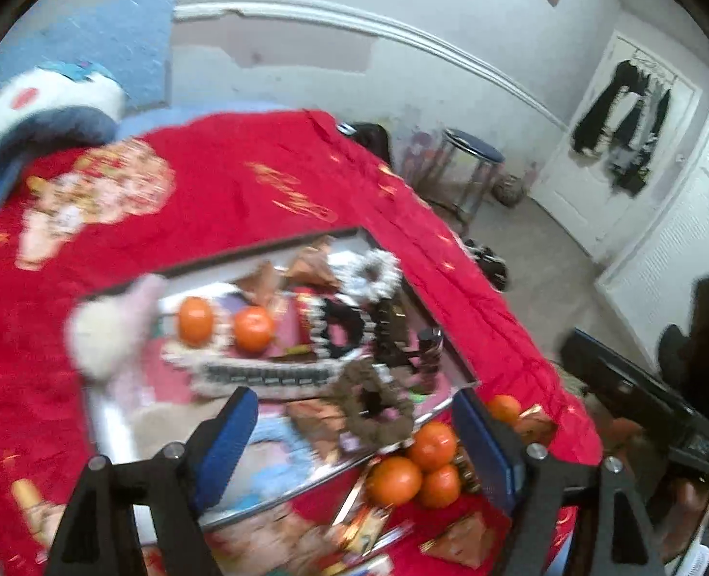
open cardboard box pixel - Not in view.
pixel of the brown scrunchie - (378, 405)
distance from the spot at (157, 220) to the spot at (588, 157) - 285.4 centimeters.
